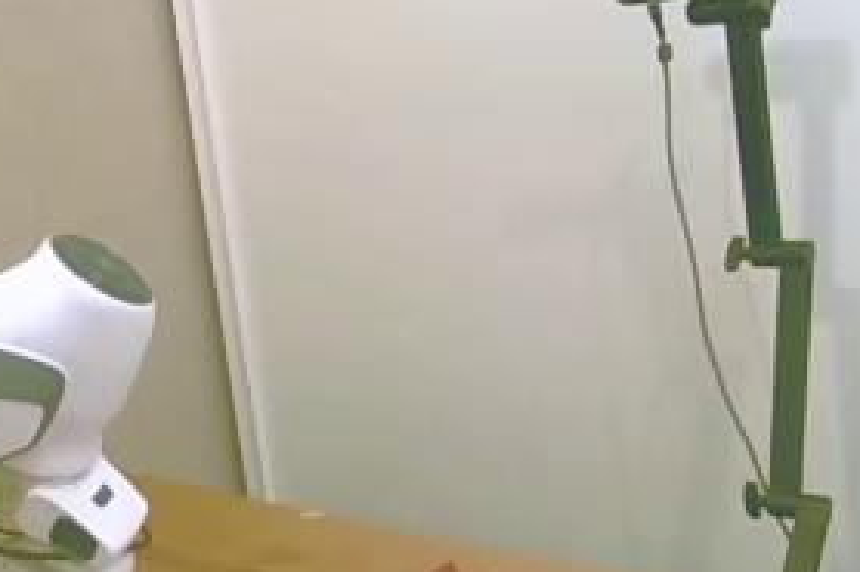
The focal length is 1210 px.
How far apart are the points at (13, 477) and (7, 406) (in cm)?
8.7
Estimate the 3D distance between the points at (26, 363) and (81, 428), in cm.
7.5
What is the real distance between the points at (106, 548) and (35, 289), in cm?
17.5
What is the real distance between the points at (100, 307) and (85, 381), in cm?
4.8
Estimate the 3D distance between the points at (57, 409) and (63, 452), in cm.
5.3
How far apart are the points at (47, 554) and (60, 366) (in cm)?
15.5
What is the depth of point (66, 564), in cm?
76.7
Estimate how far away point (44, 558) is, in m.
0.777
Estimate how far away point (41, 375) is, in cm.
66.6
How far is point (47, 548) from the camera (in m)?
0.757
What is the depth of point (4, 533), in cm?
76.2
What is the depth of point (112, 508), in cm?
76.6
